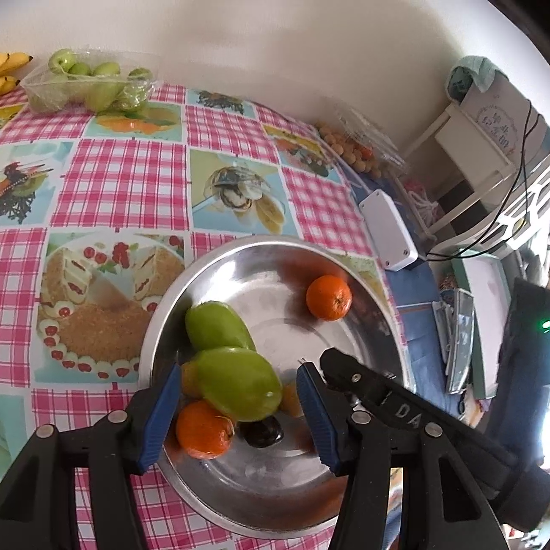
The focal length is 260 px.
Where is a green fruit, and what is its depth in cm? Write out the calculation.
Position in the image: (211, 323)
Endpoints: (185, 326), (245, 326)
Apparent span = 245 - 185 = 60 px
Real span ≈ 3.8 cm
Depth = focal length · real span / apparent span = 260 · 3.8 / 60 = 16.5 cm
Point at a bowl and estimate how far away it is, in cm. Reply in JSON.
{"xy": [277, 491], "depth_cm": 15.5}
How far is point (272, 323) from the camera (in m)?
0.21
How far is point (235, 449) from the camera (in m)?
0.16
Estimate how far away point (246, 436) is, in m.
0.16
